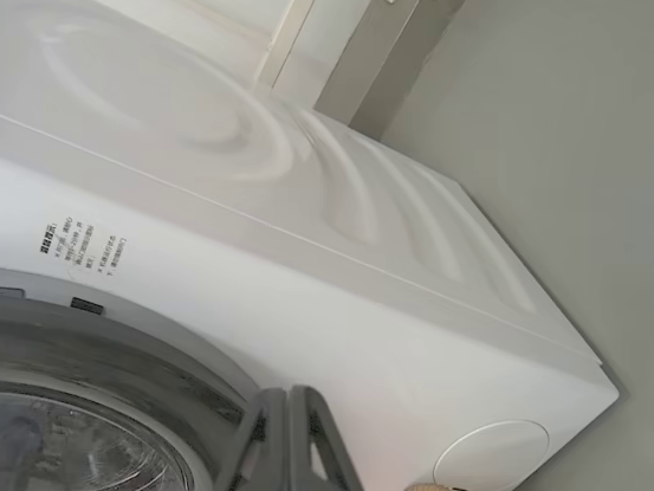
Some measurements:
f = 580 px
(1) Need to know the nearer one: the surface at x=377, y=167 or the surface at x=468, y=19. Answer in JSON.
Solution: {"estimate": "surface at x=377, y=167"}
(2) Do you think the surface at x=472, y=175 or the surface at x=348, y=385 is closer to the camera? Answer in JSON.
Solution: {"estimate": "surface at x=348, y=385"}
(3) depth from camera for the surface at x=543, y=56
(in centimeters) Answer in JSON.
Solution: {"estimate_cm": 81.8}
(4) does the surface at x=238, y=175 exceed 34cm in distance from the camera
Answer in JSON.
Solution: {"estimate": true}
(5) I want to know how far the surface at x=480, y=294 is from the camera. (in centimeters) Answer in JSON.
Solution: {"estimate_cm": 51.7}
